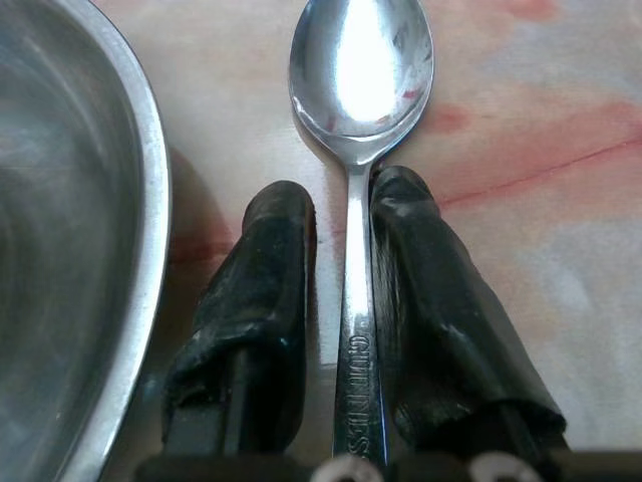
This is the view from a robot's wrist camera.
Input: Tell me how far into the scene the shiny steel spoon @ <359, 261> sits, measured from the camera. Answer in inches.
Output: The shiny steel spoon @ <359, 261> sits about 3.5 inches away.
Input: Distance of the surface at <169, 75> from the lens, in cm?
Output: Estimated at 12.3 centimetres.
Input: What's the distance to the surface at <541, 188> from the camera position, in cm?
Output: Close to 10.3 centimetres.
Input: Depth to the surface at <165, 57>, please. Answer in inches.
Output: About 5.0 inches.
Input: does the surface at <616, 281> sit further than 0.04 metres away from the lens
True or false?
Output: True
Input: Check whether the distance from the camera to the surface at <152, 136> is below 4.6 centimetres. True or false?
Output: False
